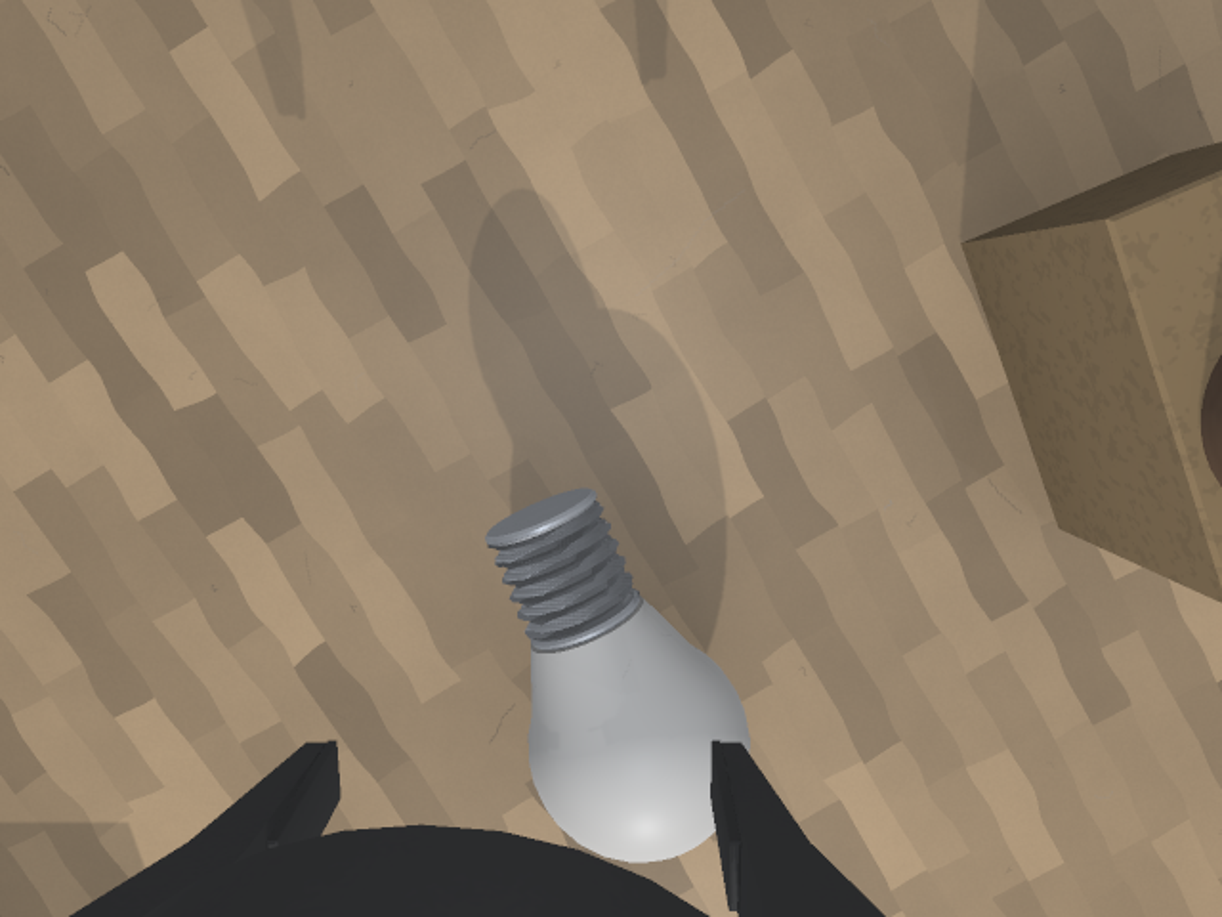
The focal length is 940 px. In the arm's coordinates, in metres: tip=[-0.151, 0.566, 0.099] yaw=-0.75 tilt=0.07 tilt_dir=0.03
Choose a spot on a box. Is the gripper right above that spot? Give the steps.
Box: at (1119, 358)
Where the gripper would land: (534, 682)
Gap right in the picture: about 0.106 m
Gap up in the picture: about 0.068 m
Picture right, in the arm's axes = (cos(yaw), sin(yaw)) = (cos(-0.75), sin(-0.75)) = (0.732, -0.682)
Picture up, in the arm's axes = (-sin(yaw), cos(yaw)) = (0.682, 0.732)
Move = gap right * picture right + gap up * picture up = 0.106 * (0.732, -0.682) + 0.068 * (0.682, 0.732) = (0.124, -0.023) m
New position = tip + move = (-0.151, 0.566) + (0.124, -0.023) = (-0.027, 0.543) m
Length of the move = sqrt(0.124^2 + (-0.023)^2) = 0.126 m
Lined up (within 0.02 m)? 0.126 >= 0.02, so no
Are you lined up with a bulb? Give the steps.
Bulb: at (611, 690)
Where the gripper would land: (534, 682)
Gap right in the picture: about 0.016 m
Gap up in the picture: about 0.002 m
Picture right, in the arm's axes = (cos(yaw), sin(yaw)) = (cos(-0.75), sin(-0.75)) = (0.732, -0.682)
Picture up, in the arm's axes = (-sin(yaw), cos(yaw)) = (0.682, 0.732)
Move = gap right * picture right + gap up * picture up = 0.016 * (0.732, -0.682) + 0.002 * (0.682, 0.732) = (0.013, -0.009) m
New position = tip + move = (-0.151, 0.566) + (0.013, -0.009) = (-0.138, 0.557) m
Length of the move = sqrt(0.013^2 + (-0.009)^2) = 0.016 m
Lined up (within 0.02 m)? 0.016 < 0.02, so yes
